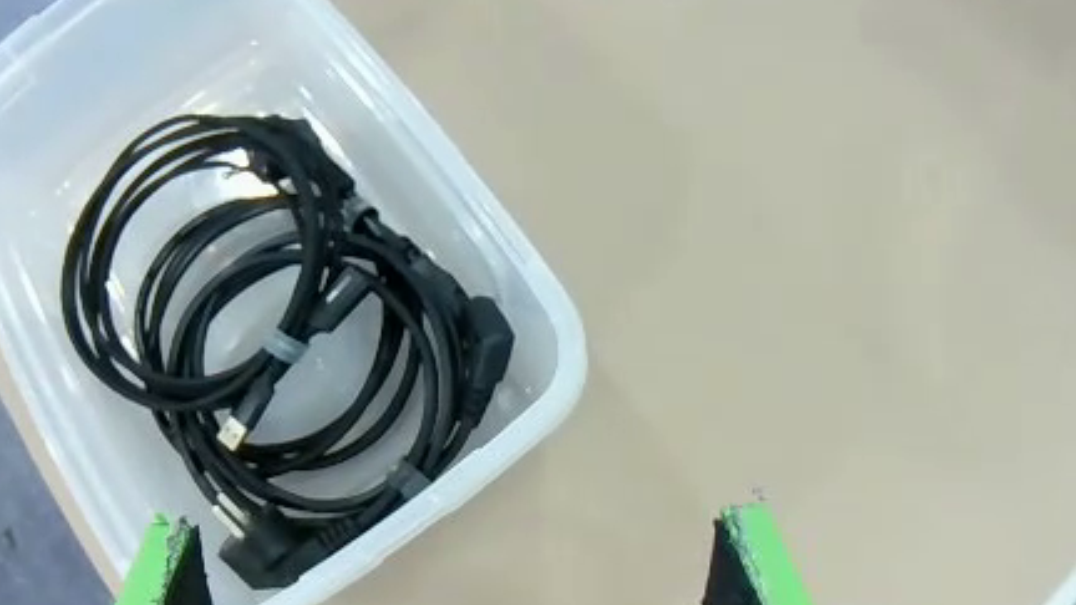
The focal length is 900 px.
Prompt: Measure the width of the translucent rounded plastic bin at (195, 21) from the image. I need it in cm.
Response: 21.3

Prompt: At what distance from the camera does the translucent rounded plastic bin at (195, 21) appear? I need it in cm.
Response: 48.9

